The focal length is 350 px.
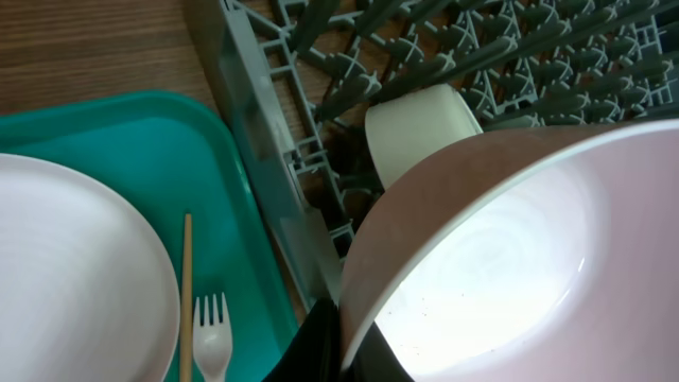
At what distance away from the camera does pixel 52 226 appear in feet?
0.660

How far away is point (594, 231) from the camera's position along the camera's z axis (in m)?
0.109

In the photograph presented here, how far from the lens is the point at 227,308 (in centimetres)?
23.4

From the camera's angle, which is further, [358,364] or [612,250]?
[612,250]

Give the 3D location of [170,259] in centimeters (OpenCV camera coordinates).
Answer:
(-11.2, 4.4, 22.6)

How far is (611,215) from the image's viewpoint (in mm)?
105

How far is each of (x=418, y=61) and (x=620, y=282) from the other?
0.677 ft

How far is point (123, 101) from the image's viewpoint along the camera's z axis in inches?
8.19

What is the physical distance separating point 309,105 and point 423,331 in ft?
0.586

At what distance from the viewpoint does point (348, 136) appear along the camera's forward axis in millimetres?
269

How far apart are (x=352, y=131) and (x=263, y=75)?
0.397ft

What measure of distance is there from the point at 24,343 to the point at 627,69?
1.786 feet

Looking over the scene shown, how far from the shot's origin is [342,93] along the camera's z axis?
0.201 m

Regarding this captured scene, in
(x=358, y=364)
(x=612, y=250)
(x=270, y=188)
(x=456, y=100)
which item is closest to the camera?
(x=358, y=364)

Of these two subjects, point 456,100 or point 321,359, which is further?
point 456,100

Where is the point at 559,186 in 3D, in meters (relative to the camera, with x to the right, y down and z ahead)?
(0.065, -0.002, 0.101)

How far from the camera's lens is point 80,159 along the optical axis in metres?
0.211

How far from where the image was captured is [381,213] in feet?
0.316

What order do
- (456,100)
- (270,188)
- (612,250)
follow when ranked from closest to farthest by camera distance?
1. (612,250)
2. (456,100)
3. (270,188)

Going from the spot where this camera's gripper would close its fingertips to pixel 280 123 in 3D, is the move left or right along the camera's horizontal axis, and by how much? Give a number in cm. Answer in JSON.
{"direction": "left", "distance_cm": 2.6}

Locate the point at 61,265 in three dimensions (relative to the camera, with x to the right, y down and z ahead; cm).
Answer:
(-16.6, 4.4, 20.3)

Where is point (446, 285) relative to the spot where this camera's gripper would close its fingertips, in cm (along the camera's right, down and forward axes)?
(3.6, -0.3, 1.9)

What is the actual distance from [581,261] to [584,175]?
33 mm

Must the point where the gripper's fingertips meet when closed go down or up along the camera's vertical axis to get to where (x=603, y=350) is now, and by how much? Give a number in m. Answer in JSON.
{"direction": "down", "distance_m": 0.021}

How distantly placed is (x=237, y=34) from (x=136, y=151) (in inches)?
4.73

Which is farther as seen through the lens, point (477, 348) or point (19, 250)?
point (19, 250)

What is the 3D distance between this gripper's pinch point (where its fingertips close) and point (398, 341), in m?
0.034
